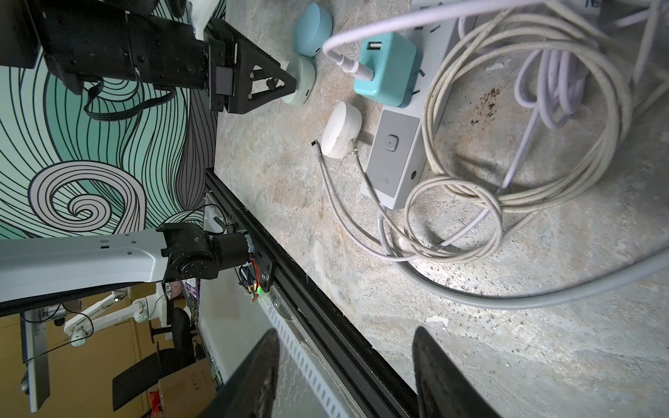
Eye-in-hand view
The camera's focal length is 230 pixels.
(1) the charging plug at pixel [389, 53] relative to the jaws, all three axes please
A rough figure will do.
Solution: Expressed in the hand's own frame, the displacement to the charging plug at pixel [389, 53] is 0.03 m to the right, 0.10 m up and 0.12 m forward.
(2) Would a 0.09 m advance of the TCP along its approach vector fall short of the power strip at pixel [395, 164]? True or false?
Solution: true
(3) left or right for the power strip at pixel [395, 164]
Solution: To line up with the power strip at pixel [395, 164], the gripper must shift right.
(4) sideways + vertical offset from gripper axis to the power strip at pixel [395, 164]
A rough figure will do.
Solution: To center the power strip at pixel [395, 164] on the tool axis, the gripper moves 0.05 m to the right and 0.03 m up.
